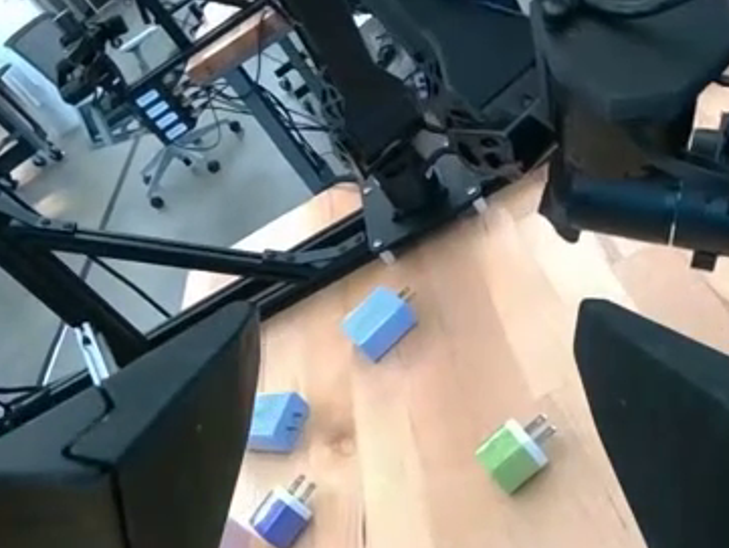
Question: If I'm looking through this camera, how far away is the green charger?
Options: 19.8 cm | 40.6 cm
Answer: 40.6 cm

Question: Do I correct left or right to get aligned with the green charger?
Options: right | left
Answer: right

